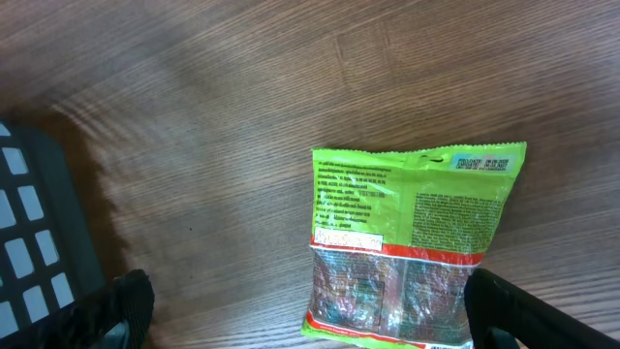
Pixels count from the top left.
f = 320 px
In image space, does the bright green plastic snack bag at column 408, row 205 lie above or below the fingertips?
Above.
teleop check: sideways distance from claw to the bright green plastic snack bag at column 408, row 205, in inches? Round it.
Right: 3 inches.
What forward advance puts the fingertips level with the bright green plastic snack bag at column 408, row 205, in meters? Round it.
0.12 meters.
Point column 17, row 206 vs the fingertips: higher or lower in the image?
Higher.
